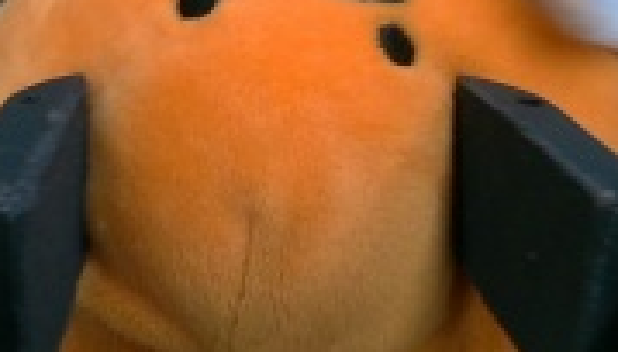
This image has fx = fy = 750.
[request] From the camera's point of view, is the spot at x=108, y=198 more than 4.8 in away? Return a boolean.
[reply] false
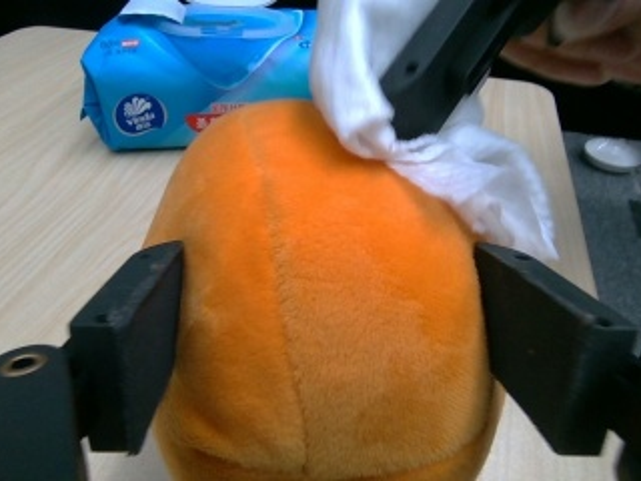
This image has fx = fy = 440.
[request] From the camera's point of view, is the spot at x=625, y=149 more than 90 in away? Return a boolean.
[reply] false
